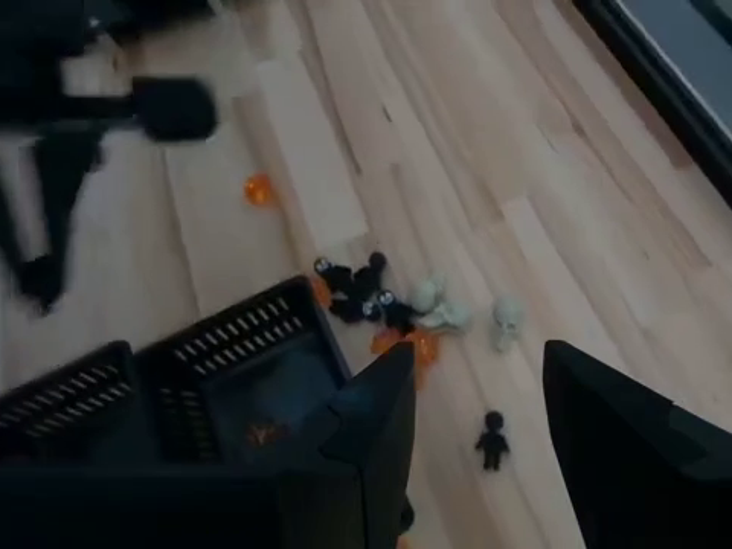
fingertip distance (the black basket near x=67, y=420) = 12.7 inches
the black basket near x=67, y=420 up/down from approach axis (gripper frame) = 5.5 inches down
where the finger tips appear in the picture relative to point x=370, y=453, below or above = above
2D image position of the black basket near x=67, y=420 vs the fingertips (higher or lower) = lower
